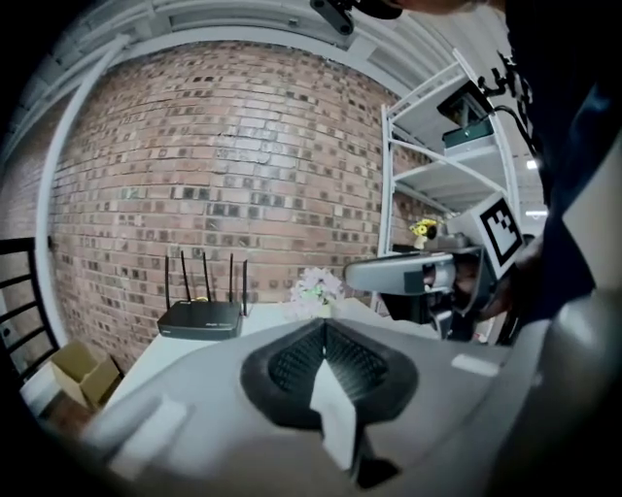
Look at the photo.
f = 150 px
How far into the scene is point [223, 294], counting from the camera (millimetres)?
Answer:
Roughly 542 millimetres
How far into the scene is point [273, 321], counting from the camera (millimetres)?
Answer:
Roughly 477 millimetres
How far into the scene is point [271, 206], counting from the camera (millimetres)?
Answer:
Roughly 582 millimetres
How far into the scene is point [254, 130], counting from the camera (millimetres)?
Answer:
Roughly 516 millimetres
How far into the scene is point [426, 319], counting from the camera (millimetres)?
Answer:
Roughly 131 millimetres
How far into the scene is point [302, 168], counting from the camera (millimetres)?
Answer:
Roughly 608 millimetres
